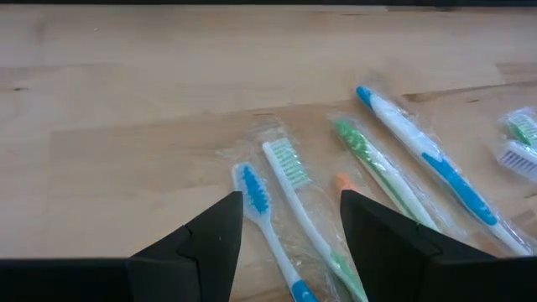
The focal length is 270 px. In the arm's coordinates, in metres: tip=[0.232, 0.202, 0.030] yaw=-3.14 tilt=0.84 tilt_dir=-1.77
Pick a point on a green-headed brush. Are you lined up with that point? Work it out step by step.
Green-headed brush: at (285, 164)
Where the gripper would land if lowered vertically: (272, 224)
Gap right in the picture ≈ 0.008 m
Gap up in the picture ≈ 0.036 m
Picture right, in the arm's axes = (cos(yaw), sin(yaw)) = (cos(-3.14), sin(-3.14)) = (-1.000, -0.002)
Picture up, in the arm's axes = (-sin(yaw), cos(yaw)) = (0.002, -1.000)
Move = gap right × picture right + gap up × picture up = 0.008 × (-1.000, -0.002) + 0.036 × (0.002, -1.000) = (-0.008, -0.036) m
Goal = tip + move = (0.232, 0.202) + (-0.008, -0.036) = (0.224, 0.166) m
Length of the move = √((-0.008)² + (-0.036)²) = 0.037 m
Lined up (within 0.02 m)? 0.037 ≥ 0.02, so no
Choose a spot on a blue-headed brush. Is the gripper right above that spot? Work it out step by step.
Blue-headed brush: at (253, 192)
Where the gripper would land if lowered vertically: (272, 224)
Gap right in the picture ≈ -0.011 m
Gap up in the picture ≈ 0.016 m
Picture right, in the arm's axes = (cos(yaw), sin(yaw)) = (cos(-3.14), sin(-3.14)) = (-1.000, -0.002)
Picture up, in the arm's axes = (-sin(yaw), cos(yaw)) = (0.002, -1.000)
Move = gap right × picture right + gap up × picture up = -0.011 × (-1.000, -0.002) + 0.016 × (0.002, -1.000) = (0.011, -0.016) m
Goal = tip + move = (0.232, 0.202) + (0.011, -0.016) = (0.243, 0.186) m
Length of the move = √(0.011² + (-0.016)²) = 0.019 m
Lined up (within 0.02 m)? 0.019 < 0.02, so yes
